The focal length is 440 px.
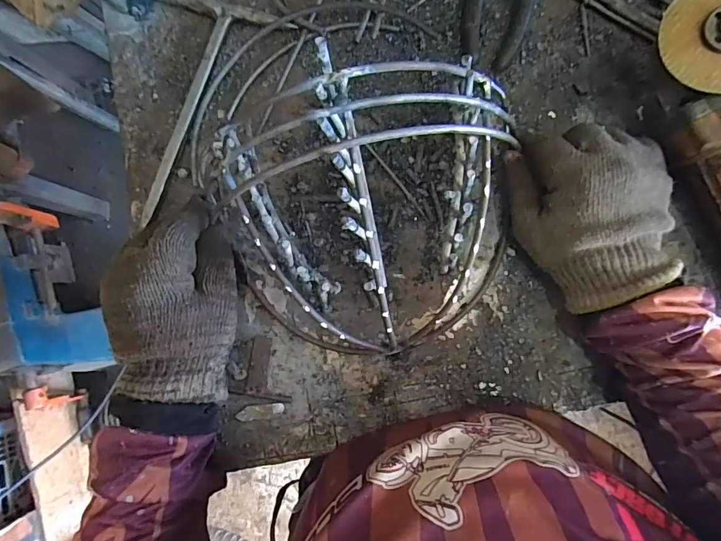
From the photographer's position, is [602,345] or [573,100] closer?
[602,345]

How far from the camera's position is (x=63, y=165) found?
1.280 meters

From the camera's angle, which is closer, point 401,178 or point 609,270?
point 609,270

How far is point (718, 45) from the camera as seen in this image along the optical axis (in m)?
0.275

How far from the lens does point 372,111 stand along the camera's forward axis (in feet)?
1.240

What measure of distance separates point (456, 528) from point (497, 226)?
0.230 meters

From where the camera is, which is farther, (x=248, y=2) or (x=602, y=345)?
(x=248, y=2)

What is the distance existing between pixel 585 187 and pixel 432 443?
19.2 cm

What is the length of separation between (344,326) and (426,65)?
20.4 centimetres

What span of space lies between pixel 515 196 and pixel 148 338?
0.279 meters

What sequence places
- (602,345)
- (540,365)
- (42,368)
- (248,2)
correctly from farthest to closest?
(42,368)
(248,2)
(540,365)
(602,345)

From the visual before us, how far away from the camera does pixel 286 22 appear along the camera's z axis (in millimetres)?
377

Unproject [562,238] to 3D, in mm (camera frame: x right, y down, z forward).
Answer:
(139, -22, 303)

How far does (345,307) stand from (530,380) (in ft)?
0.523

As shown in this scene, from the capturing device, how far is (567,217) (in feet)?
0.976

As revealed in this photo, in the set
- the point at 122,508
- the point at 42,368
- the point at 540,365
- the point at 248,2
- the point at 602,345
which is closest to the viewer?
the point at 122,508

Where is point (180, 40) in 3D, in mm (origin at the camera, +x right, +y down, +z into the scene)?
(-161, -207, 395)

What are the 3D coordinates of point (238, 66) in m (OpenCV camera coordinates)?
(-0.107, -0.180, 0.388)

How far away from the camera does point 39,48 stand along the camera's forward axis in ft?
3.709

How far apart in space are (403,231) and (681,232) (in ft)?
0.739

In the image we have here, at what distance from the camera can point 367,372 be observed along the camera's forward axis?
36.0 centimetres

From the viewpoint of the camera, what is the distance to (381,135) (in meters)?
0.268

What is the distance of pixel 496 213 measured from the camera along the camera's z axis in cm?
37.0
